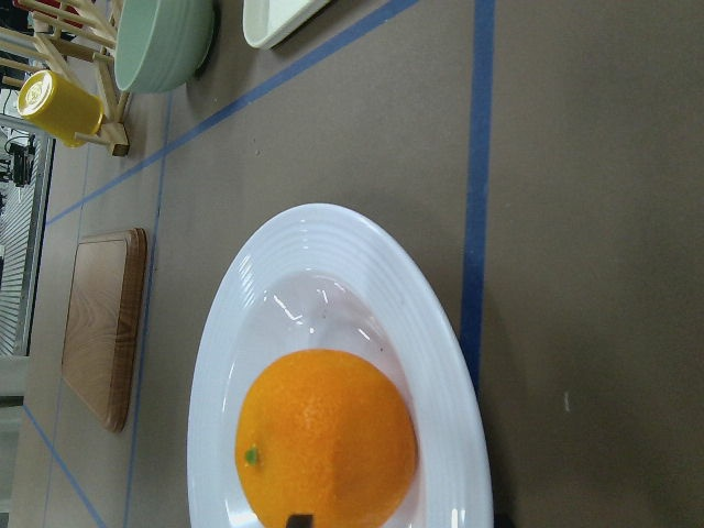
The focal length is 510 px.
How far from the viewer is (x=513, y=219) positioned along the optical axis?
18.6 centimetres

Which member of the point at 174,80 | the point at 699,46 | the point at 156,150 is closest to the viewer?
the point at 699,46

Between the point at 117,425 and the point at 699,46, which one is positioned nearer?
the point at 699,46

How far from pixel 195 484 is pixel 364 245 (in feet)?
0.601

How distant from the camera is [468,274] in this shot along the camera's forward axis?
0.199 meters

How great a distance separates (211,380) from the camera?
11.45 inches

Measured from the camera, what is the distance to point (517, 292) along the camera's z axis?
18.1 centimetres

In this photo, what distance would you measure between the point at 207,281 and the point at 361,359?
22.3cm

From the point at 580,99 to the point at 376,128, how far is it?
0.106 meters

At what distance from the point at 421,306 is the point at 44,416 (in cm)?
94.3

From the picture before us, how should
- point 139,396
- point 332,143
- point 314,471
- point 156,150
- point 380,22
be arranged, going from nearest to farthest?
point 314,471 < point 380,22 < point 332,143 < point 139,396 < point 156,150

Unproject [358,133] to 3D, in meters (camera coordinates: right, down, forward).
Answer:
(0.003, -0.067, 0.266)

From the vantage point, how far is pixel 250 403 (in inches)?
7.94

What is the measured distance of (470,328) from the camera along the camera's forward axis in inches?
7.66

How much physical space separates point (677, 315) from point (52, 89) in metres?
0.669

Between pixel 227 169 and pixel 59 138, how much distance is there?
1.235ft

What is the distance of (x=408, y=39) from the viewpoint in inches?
9.56

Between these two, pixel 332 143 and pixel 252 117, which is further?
pixel 252 117

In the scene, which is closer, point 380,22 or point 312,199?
point 380,22

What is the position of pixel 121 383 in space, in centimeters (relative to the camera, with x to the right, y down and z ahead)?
(-23.6, 12.4, 51.9)

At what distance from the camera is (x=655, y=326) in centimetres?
14.5

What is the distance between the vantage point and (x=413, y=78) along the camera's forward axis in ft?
0.777

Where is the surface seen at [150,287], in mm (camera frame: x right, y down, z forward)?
(-202, 25, 508)
